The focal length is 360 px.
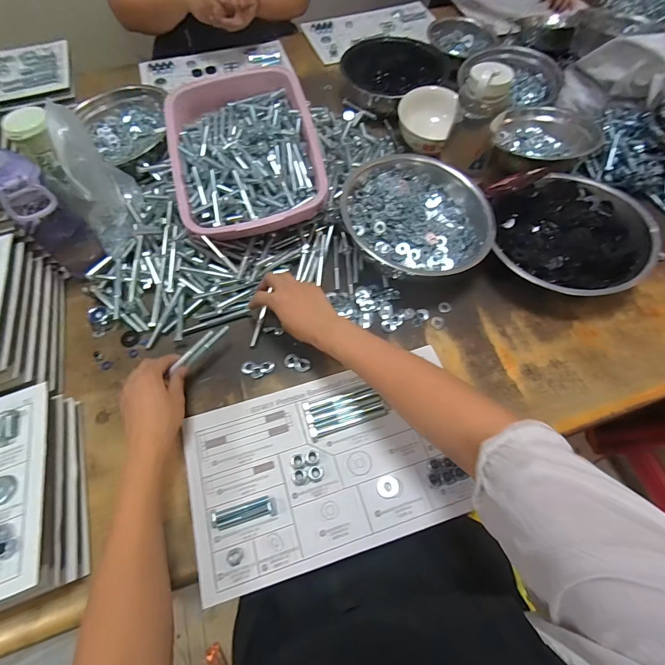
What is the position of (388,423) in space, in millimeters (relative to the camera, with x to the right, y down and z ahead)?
(78, 128, 506)

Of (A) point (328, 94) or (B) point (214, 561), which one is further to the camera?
(A) point (328, 94)

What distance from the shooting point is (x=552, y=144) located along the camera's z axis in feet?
2.496

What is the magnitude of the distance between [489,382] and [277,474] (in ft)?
1.094

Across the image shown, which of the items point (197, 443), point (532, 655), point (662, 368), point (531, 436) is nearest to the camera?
point (532, 655)

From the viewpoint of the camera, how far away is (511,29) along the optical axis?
990 millimetres

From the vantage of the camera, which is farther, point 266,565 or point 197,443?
point 197,443

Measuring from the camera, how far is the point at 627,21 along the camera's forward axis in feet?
2.626

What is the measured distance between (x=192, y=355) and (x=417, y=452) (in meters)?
0.337

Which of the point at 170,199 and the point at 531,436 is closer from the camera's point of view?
the point at 531,436

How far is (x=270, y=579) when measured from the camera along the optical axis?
415 mm

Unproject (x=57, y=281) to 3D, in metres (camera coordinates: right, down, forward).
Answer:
(-0.464, -0.086, 0.611)

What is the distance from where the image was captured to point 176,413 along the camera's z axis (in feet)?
1.463

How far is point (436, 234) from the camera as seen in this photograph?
631 mm

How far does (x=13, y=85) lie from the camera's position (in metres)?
0.819

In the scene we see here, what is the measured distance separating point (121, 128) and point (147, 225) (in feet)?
1.053

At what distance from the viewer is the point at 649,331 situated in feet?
1.902

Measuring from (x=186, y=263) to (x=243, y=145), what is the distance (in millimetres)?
220

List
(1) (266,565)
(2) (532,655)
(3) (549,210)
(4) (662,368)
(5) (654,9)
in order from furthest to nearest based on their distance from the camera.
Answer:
1. (5) (654,9)
2. (3) (549,210)
3. (4) (662,368)
4. (1) (266,565)
5. (2) (532,655)

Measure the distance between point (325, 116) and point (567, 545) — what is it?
0.747 meters

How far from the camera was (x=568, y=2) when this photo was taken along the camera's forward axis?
1.077 meters

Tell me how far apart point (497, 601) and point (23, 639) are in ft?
1.657

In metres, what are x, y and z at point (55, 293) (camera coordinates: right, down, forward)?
(-0.456, -0.064, 0.597)
